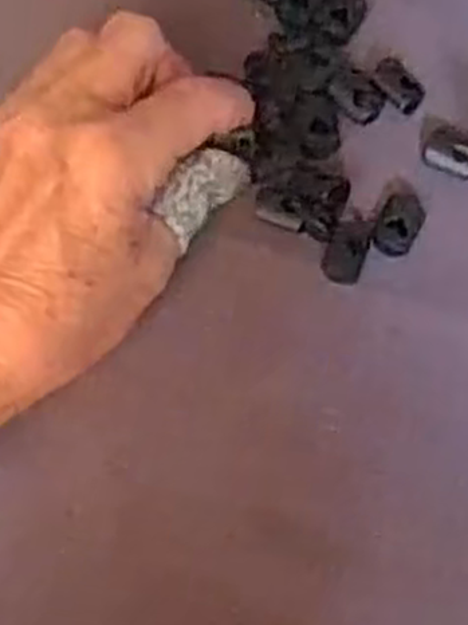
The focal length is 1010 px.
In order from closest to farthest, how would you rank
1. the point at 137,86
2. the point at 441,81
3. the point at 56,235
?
the point at 56,235
the point at 137,86
the point at 441,81

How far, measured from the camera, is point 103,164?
304 millimetres

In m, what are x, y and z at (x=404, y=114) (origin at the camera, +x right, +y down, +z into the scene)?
(0.063, -0.072, 0.379)

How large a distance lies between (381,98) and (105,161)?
123 millimetres

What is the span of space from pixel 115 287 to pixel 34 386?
0.04 meters

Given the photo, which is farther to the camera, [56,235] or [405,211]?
[405,211]

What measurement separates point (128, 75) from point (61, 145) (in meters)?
0.04

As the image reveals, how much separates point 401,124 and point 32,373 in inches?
6.58

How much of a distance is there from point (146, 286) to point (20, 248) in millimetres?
43

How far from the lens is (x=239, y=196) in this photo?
1.172 ft

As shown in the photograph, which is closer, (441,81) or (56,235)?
(56,235)

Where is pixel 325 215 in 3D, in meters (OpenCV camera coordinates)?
(0.032, -0.034, 0.358)

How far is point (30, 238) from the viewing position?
0.994 ft

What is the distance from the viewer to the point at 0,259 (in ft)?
1.00

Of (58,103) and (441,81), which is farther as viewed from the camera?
(441,81)

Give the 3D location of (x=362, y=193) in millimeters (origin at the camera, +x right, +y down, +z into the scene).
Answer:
(47, -42, 370)

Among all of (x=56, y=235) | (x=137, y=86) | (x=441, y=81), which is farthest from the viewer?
(x=441, y=81)

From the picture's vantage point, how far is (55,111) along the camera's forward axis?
0.31 metres

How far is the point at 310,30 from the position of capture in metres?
0.39

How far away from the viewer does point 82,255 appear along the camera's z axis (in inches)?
11.93

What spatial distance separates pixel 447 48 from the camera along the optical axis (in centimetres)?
39.6

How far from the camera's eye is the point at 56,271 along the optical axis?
0.989 feet

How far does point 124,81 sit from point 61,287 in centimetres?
7.1
